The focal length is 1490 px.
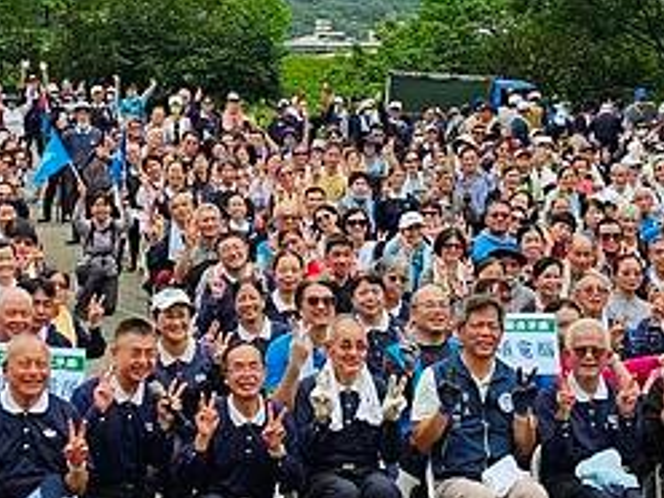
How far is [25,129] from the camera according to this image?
18.7 metres

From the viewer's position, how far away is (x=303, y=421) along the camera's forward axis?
6.18 metres

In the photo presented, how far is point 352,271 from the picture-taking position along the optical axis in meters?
8.80

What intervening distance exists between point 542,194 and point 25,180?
6.15 metres

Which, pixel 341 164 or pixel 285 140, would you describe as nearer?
pixel 341 164

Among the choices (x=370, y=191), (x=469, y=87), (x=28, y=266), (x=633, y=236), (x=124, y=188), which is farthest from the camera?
(x=469, y=87)

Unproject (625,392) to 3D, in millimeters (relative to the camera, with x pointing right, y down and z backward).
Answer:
(1226, 600, -6343)

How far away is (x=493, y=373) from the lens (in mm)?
6343

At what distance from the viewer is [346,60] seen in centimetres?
4280

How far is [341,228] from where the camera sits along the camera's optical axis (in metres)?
9.92

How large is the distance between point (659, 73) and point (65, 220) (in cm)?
1828

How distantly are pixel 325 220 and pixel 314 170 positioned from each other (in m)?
3.11

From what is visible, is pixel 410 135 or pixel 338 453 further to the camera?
pixel 410 135

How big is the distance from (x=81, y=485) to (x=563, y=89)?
26.3 m

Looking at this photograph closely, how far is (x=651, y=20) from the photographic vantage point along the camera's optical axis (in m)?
29.2

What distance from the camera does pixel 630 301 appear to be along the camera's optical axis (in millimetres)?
8160

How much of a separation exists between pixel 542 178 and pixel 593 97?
18401 mm

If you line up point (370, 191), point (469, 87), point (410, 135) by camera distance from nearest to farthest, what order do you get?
point (370, 191) < point (410, 135) < point (469, 87)

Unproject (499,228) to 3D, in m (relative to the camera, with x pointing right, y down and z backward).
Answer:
(1.12, -0.14, -10.07)

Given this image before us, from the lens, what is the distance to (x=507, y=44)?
32.6 m

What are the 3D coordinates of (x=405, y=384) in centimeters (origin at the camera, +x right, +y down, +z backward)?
(32, 58, -647)

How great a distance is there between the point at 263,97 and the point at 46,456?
87.4ft

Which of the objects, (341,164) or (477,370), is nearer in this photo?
(477,370)
